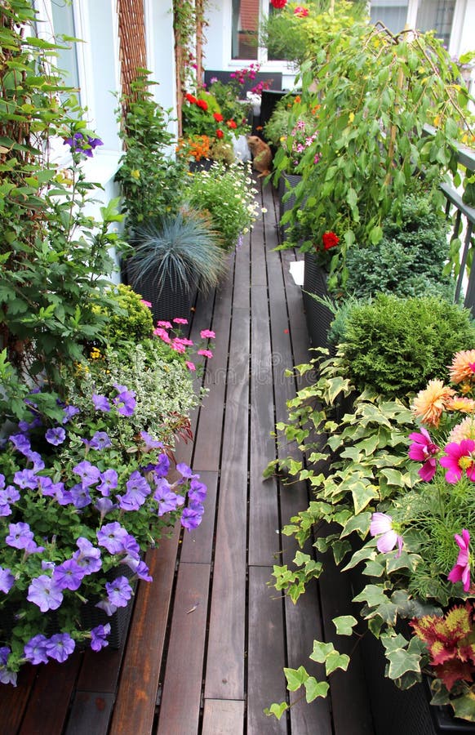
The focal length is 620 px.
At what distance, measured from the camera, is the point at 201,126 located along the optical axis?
613 centimetres

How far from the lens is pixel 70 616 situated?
1.52 meters

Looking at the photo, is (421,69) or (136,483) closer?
(136,483)

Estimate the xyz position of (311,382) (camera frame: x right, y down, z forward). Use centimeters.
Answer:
(38, 8, 320)

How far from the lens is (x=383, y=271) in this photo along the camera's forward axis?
110 inches

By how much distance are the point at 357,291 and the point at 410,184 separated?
2.39ft

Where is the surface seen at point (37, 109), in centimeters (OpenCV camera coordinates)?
(-54, -69, 167)

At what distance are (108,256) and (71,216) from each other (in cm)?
15

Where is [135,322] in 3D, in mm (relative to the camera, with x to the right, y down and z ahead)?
(-422, -187, 2564)

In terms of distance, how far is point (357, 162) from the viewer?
286 cm

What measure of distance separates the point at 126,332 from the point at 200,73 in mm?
6155

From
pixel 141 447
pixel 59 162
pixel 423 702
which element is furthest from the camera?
pixel 59 162

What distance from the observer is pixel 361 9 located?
8.28m

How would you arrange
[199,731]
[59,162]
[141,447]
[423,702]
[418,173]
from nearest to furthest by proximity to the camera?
[423,702], [199,731], [141,447], [59,162], [418,173]

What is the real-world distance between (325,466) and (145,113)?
8.16 ft

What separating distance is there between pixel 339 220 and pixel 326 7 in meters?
5.02

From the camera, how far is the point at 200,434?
9.09ft

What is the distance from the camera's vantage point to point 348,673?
174 centimetres

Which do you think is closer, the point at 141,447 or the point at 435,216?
the point at 141,447

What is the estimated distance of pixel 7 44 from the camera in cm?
158

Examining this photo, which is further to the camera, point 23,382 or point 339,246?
point 339,246

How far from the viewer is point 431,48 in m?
2.95

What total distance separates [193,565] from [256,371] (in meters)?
1.43
